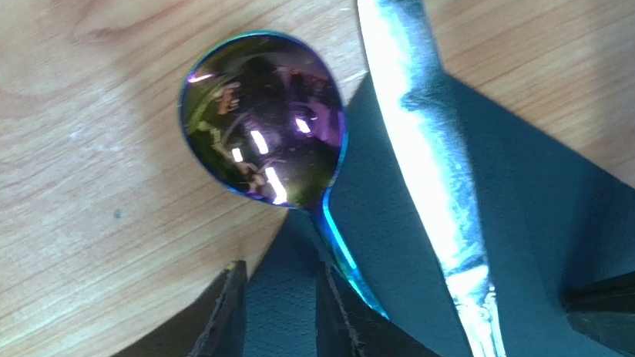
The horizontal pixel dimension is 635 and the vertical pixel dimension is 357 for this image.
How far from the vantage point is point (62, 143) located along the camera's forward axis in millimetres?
127

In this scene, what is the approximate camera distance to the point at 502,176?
159 millimetres

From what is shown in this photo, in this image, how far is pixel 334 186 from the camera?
148 mm

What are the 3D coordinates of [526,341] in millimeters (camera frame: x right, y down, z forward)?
(76, 59, 184)

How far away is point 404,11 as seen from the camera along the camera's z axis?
0.136 metres

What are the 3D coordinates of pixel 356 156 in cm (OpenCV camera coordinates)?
(1.1, -0.6, 14.6)

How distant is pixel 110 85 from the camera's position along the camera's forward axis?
126 millimetres

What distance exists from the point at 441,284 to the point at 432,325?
0.053ft

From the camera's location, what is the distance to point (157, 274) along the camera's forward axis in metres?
0.145

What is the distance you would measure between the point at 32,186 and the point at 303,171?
73mm

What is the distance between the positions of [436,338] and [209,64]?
11.9cm

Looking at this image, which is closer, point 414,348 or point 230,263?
point 414,348

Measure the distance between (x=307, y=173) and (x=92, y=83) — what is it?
0.194 ft

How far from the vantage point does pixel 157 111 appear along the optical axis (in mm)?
130

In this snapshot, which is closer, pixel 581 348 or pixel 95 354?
pixel 95 354

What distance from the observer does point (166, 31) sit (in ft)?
0.410

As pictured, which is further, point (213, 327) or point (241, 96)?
point (241, 96)
